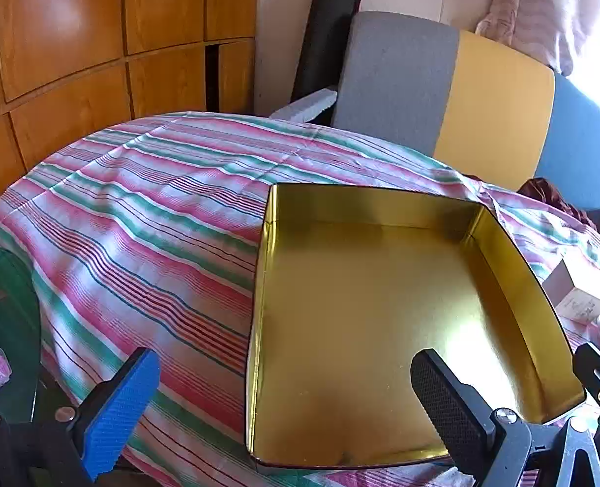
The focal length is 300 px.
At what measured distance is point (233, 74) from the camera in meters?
1.15

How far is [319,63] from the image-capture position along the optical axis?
3.316ft

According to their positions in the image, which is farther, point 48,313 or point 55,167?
point 55,167

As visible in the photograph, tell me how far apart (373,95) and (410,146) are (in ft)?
0.72

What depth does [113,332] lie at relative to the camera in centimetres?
21.9

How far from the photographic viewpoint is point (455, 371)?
22.1 centimetres

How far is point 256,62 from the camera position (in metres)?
1.29

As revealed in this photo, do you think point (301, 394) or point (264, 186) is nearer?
point (301, 394)

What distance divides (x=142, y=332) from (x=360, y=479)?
20.7cm

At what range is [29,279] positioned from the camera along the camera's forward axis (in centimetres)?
24.7

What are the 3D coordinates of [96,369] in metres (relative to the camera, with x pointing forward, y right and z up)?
(0.190, -0.167, -0.103)

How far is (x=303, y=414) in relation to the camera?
19.0 centimetres

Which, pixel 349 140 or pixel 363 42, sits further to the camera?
pixel 363 42

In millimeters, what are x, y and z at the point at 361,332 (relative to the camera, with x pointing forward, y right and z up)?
(249, 54, -76)

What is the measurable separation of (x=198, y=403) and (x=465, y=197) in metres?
0.46

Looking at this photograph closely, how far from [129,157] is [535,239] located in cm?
73.3

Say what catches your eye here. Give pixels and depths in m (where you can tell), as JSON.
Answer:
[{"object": "carton", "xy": [575, 293]}, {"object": "glass side table", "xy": [7, 310]}, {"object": "empty gold tin box", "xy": [375, 310], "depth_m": 0.268}]

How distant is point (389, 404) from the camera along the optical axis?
0.20 metres
